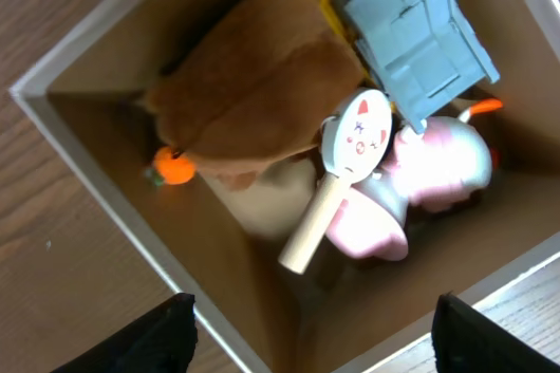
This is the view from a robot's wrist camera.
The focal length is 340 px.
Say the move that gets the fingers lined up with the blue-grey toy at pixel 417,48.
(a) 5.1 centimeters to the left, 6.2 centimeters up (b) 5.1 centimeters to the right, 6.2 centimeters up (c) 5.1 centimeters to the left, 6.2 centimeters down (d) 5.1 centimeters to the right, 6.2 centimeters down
(b)
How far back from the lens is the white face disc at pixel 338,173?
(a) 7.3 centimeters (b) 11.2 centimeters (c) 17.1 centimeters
(c)
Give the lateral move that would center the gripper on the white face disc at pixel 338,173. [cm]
1.5 centimeters to the right
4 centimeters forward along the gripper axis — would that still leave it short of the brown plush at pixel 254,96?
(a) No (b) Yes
(b)
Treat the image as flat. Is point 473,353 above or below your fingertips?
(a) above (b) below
(b)
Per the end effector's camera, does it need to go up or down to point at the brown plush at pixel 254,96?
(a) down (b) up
(b)
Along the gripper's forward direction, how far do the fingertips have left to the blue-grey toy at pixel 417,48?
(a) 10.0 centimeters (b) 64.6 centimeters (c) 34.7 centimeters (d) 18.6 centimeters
(a)
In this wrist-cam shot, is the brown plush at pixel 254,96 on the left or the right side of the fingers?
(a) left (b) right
(a)
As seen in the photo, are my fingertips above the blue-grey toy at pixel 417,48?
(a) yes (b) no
(b)
